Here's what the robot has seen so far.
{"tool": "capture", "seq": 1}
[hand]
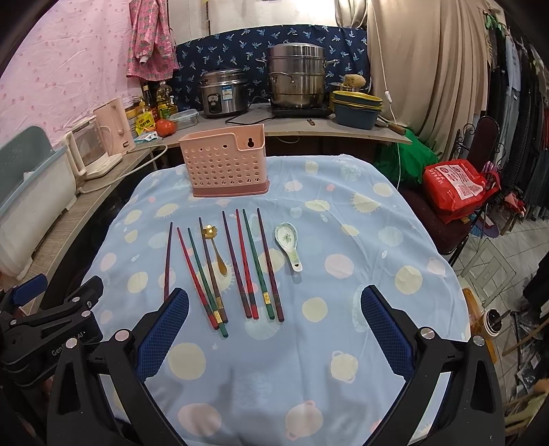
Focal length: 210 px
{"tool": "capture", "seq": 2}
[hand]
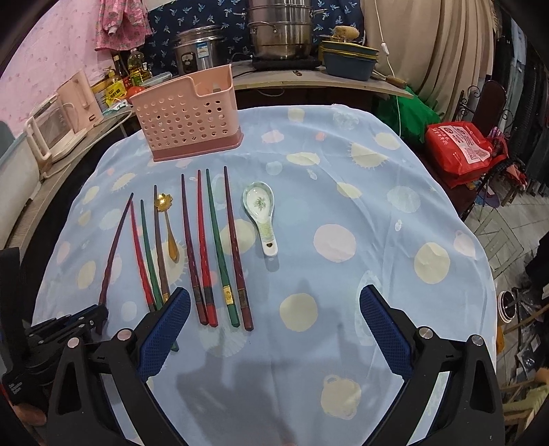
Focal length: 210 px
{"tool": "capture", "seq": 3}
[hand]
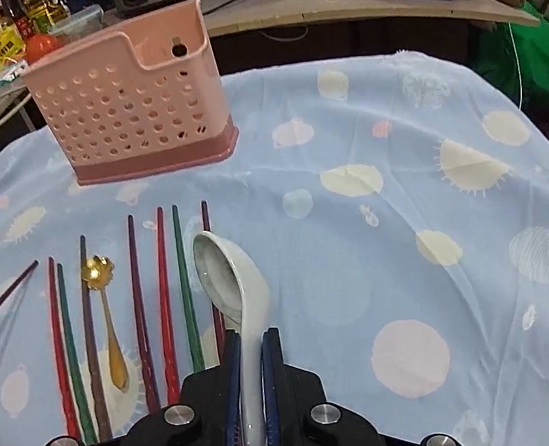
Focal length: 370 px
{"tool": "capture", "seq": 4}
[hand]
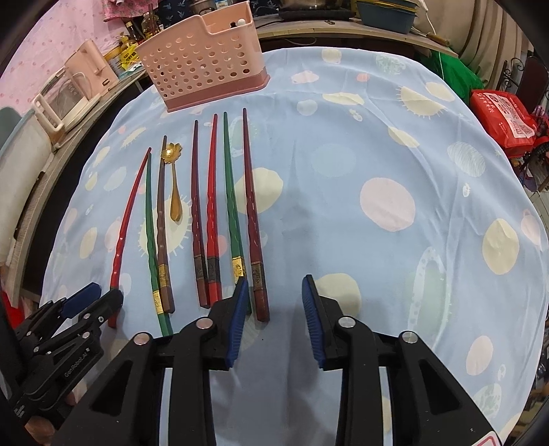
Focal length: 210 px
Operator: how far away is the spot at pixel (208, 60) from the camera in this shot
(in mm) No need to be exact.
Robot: 216 mm
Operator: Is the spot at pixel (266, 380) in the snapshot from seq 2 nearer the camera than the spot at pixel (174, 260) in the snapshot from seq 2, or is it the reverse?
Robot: the spot at pixel (266, 380) in the snapshot from seq 2
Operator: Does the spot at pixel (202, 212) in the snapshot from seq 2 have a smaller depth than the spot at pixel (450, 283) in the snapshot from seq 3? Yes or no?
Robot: no
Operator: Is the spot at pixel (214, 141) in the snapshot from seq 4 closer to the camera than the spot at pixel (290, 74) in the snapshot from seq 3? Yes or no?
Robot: yes
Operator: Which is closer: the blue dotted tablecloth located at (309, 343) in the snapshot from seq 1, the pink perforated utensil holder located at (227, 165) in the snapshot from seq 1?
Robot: the blue dotted tablecloth
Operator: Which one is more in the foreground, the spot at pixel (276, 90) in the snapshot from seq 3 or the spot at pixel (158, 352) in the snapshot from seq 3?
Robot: the spot at pixel (158, 352) in the snapshot from seq 3
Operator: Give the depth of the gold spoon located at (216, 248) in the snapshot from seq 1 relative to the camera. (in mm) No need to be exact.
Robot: 362 mm
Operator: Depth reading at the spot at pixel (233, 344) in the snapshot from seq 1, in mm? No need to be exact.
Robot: 239 mm
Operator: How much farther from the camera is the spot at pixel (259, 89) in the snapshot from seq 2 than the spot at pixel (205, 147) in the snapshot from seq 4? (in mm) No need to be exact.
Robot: 420 mm
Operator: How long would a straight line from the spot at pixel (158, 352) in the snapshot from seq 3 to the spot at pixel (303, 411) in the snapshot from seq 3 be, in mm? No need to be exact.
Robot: 175 mm
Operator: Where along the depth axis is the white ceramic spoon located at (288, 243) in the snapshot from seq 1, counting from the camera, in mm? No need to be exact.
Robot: 358 mm
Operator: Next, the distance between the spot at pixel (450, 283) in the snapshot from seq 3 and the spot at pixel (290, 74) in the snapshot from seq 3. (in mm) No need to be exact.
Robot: 293 mm
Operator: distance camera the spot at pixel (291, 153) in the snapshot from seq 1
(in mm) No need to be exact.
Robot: 904 mm
